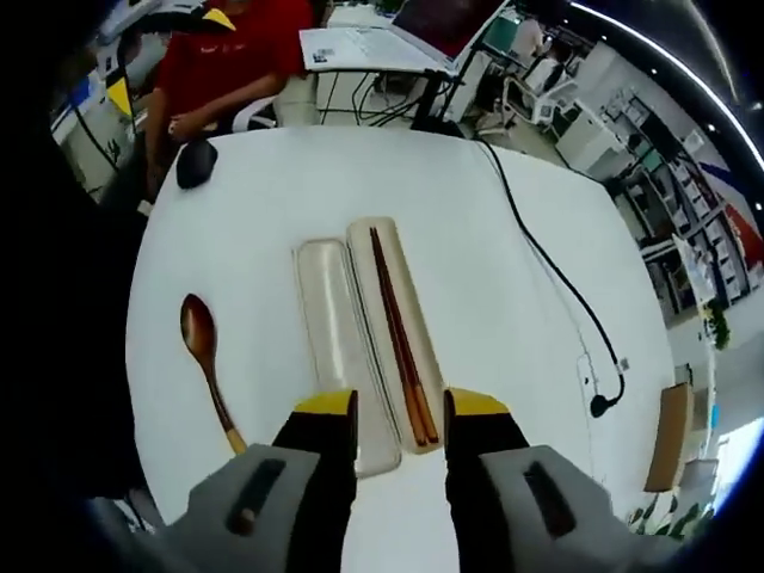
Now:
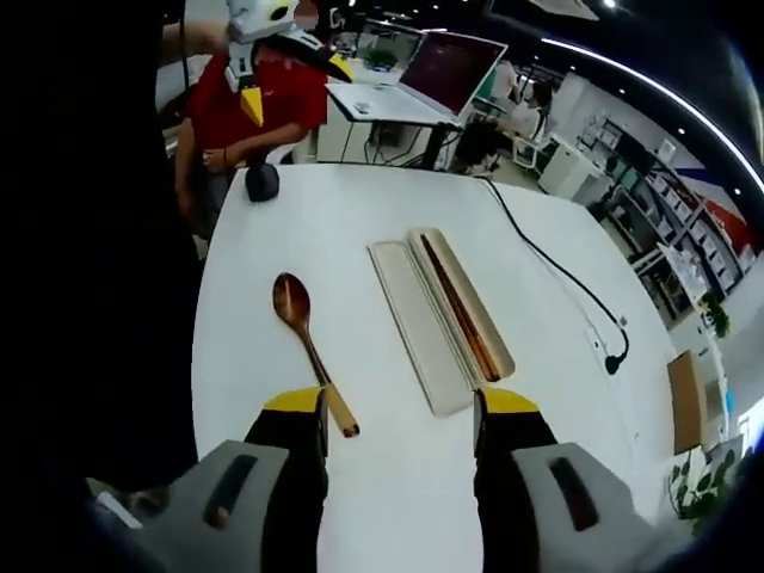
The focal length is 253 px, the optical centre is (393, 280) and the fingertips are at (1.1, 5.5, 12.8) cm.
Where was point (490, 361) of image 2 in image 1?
[427, 418]
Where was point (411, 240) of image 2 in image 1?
[351, 239]
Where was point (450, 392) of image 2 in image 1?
[370, 451]
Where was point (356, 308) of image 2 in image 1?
[266, 340]
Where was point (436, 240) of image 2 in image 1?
[388, 237]
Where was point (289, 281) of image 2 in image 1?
[193, 305]
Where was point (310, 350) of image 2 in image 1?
[214, 392]
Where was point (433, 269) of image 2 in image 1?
[374, 284]
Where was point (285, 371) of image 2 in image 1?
[192, 413]
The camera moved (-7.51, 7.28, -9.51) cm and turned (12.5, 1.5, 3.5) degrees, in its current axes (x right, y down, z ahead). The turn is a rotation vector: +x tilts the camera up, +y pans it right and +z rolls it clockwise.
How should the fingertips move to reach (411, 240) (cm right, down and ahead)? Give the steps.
Same point in image 1: (351, 239)
Lens distortion: small
Without the rotation = (351, 239) rotated by (-12.5, -1.5, -3.5) degrees = (344, 297)
Shift in x = 344 - 411 = -67 px
Pixels from centre = 344 - 393 = -49 px
Depth = (focal length · move right - pixels from centre · move ahead) / shift = (253 · (-7.51) - (-49) · (-9.51)) / (-67) = (-1900.03 - 465.99) / (-67) = -2366.02 / (-67) = 35.3 cm
Right of the camera = (x - centre x) · depth / focal length = (411 - 393) · 35.3 / 253 = 2.5 cm
Down from the camera = (y - centre y) · depth / focal length = (240 - 280) · 35.3 / 253 = -5.6 cm
From the fingertips = (right, down, depth) - fingertips = (2.5, -5.6, 35.3) - (1.1, 5.5, 12.8) = (1.4, -11.1, 22.5) cm
Is that point where the fingertips would close? no
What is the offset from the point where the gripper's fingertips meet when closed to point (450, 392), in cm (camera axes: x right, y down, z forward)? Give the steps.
Same point in image 1: (370, 451)
Lens distortion: too large to triangulate
Depth by eye ≈ 24.3 cm
Right of the camera ≈ 6.0 cm
Down from the camera ≈ 11.8 cm
From the fingertips = (right, down, depth) - fingertips = (6.0, 11.8, 24.3) - (1.1, 5.5, 12.8) = (4.9, 6.3, 11.5) cm
Is that point where the fingertips would close? no
